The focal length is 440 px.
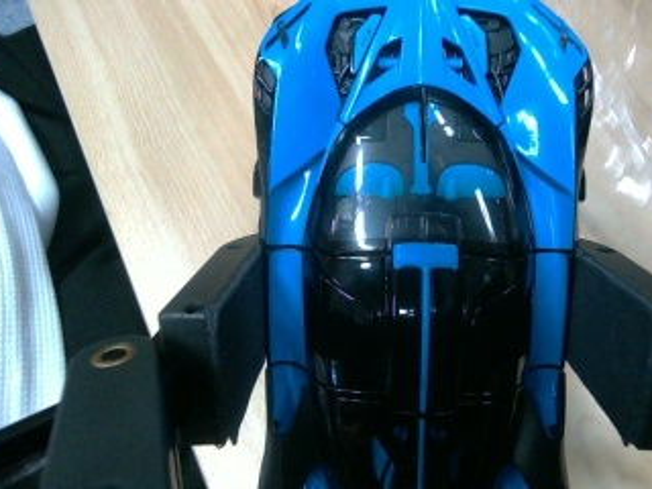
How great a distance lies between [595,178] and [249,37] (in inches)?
7.83

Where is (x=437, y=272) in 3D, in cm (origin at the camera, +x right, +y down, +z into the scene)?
(1.8, 0.5, 7.1)

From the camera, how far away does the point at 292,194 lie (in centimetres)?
8.0

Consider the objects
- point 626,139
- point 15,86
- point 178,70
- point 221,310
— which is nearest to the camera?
point 221,310

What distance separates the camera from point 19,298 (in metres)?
0.207

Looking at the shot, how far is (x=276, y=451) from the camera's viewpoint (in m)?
0.080

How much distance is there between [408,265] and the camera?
0.072 m

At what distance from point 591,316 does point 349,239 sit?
45mm

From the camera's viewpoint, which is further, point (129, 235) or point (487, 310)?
point (129, 235)

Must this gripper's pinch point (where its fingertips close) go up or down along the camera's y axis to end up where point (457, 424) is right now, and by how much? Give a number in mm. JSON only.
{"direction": "down", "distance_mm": 24}

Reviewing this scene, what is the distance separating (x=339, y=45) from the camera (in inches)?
3.17

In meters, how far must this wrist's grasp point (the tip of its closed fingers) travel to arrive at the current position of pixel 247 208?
0.112

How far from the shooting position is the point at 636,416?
0.064 m

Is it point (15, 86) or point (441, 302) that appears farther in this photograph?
point (15, 86)

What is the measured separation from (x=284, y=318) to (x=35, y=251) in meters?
0.190

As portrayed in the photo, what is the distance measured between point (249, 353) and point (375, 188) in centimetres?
3.6

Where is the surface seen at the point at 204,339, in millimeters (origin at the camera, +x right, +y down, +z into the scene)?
(-17, 13, 65)

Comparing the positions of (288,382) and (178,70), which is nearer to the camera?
(288,382)

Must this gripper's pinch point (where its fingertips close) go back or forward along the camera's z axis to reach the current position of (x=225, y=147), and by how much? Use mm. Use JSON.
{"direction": "forward", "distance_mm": 111}

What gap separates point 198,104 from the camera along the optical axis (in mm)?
236

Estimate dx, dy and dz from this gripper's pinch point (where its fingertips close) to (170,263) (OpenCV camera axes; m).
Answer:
(-0.086, 0.002, 0.086)

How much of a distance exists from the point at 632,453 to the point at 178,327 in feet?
0.542

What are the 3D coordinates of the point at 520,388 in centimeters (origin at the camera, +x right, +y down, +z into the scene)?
(3.5, 2.6, 7.7)

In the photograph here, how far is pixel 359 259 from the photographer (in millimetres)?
74

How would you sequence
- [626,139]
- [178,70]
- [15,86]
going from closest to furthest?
[626,139], [178,70], [15,86]

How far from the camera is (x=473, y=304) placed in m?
0.073
